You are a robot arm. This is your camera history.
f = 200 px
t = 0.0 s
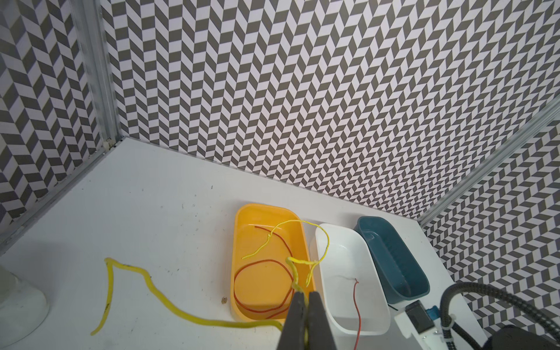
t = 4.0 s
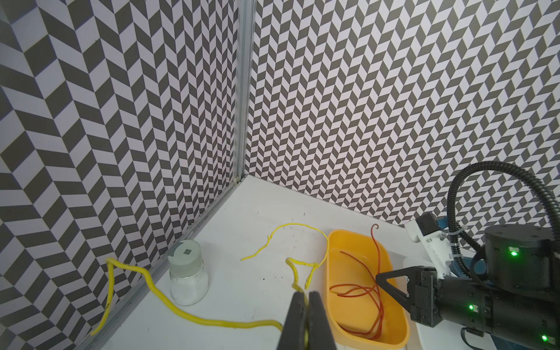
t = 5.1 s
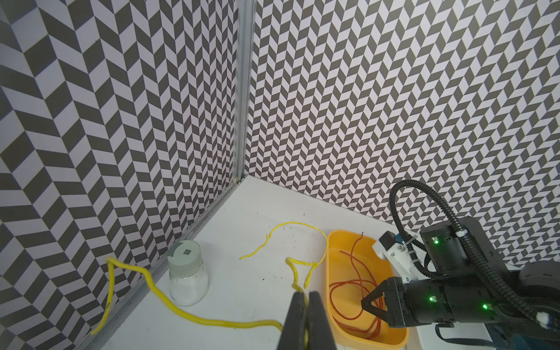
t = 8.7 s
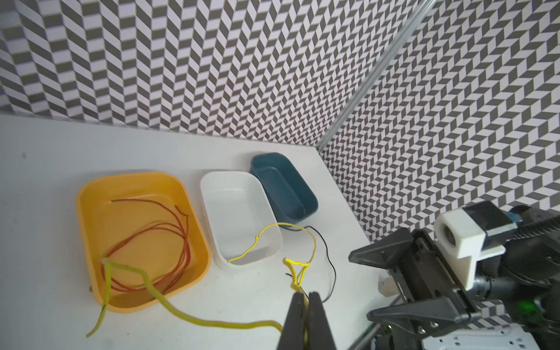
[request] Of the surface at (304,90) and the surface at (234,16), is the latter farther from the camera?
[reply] no
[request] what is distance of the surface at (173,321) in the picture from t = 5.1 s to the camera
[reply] approx. 346 millimeters
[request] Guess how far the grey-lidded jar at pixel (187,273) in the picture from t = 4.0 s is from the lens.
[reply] approx. 373 millimeters
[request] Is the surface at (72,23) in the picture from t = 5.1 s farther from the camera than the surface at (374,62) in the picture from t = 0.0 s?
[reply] no
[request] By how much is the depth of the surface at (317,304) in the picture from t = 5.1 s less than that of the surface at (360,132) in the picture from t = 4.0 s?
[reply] 565 millimeters
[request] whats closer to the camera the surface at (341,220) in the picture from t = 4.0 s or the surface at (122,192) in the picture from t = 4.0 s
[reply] the surface at (122,192) in the picture from t = 4.0 s
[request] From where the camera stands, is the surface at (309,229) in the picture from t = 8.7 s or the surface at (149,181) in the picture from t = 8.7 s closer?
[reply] the surface at (149,181) in the picture from t = 8.7 s
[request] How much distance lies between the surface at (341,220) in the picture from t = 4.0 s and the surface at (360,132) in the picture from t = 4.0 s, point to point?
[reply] approx. 285 millimeters
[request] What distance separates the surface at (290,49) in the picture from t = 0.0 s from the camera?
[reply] approx. 475 millimeters
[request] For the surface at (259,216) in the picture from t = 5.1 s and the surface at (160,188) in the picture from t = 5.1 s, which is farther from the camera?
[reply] the surface at (259,216) in the picture from t = 5.1 s
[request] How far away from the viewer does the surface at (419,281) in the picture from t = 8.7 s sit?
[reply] approx. 235 millimeters
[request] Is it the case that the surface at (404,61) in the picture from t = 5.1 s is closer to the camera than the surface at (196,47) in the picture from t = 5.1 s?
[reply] no
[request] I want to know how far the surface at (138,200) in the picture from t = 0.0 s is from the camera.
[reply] approx. 443 millimeters
